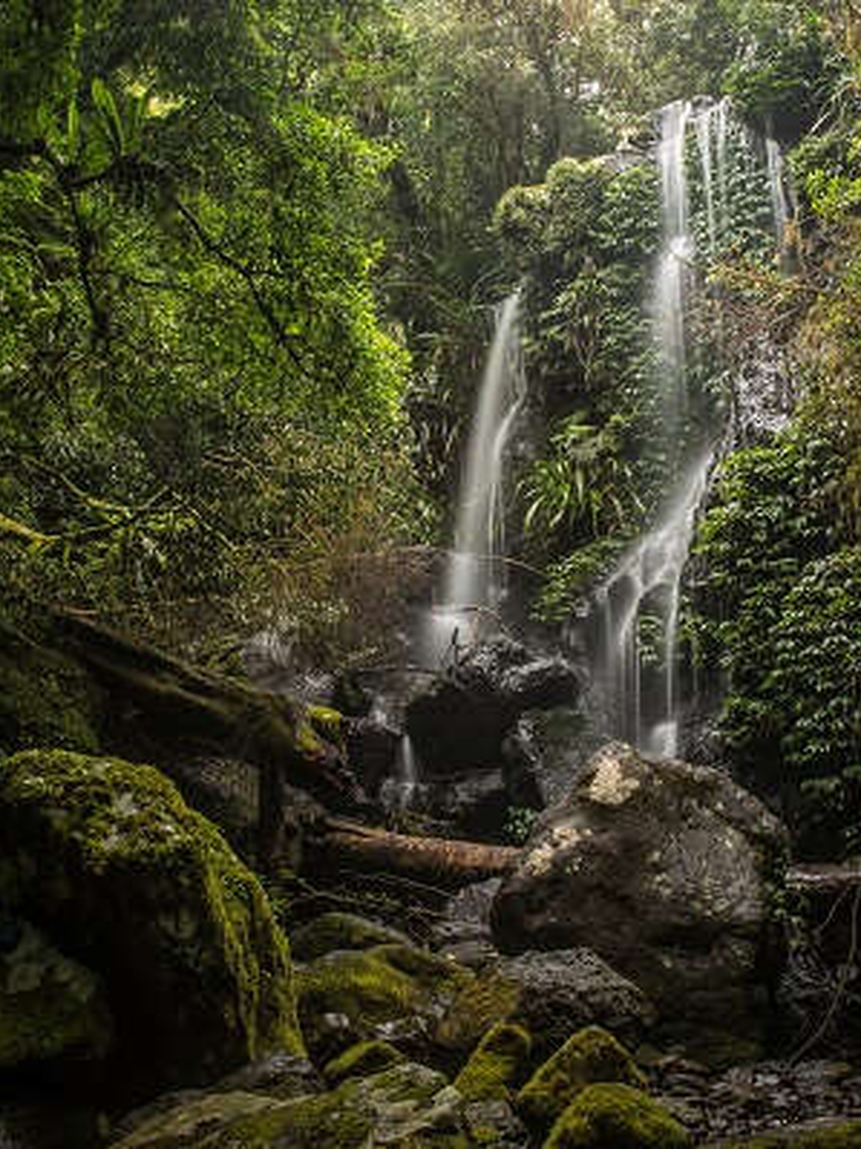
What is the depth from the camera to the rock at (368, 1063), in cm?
457.0
